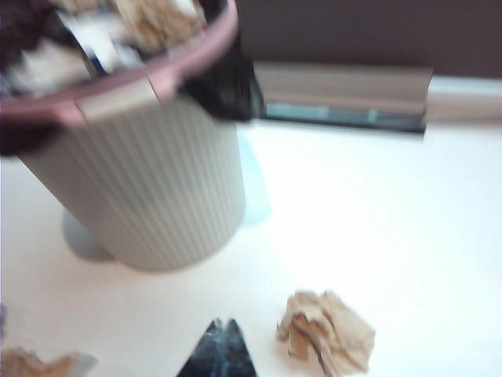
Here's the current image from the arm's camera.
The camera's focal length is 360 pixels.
Is the trash can at (134, 180) positioned to the left or right of the gripper in this frame?

left

Where in the image do you see any wad, and how far from the camera (in centimetres)?

(328, 330), 31cm

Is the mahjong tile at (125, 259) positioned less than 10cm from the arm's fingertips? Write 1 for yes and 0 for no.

not in frame

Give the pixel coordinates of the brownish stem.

not found

